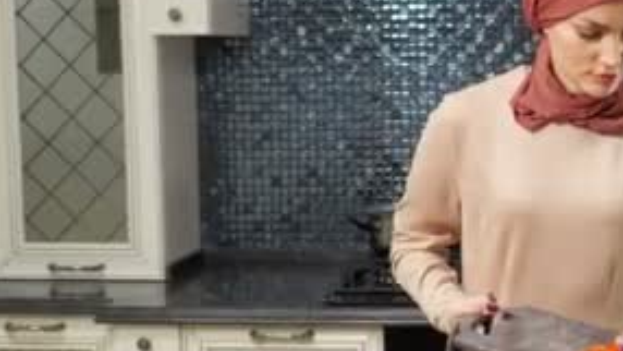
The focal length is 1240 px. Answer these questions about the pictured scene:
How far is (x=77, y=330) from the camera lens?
2943mm

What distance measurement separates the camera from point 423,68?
11.1ft

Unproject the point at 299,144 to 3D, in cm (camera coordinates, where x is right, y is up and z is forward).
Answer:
(-3, 8, 346)

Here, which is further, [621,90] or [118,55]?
[118,55]

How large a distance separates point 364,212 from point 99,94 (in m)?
0.75

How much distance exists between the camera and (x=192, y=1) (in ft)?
9.97

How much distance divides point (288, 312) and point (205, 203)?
79cm

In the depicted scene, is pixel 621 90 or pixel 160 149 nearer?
pixel 621 90

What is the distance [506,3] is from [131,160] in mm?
1071

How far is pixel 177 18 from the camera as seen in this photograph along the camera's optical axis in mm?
3048

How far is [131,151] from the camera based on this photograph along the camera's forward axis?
3111 millimetres

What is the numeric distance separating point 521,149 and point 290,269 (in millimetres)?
1535

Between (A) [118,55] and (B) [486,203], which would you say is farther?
(A) [118,55]

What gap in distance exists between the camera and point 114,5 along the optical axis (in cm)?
311

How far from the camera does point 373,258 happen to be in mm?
3327

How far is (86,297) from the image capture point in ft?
9.72

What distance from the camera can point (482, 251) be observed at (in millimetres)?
1940

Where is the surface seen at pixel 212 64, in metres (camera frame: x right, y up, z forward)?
(-0.27, 0.31, 3.47)

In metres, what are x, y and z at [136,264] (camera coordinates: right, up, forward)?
(-0.43, -0.22, 3.13)

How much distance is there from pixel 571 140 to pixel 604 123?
0.19 feet

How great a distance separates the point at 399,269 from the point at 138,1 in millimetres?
1348
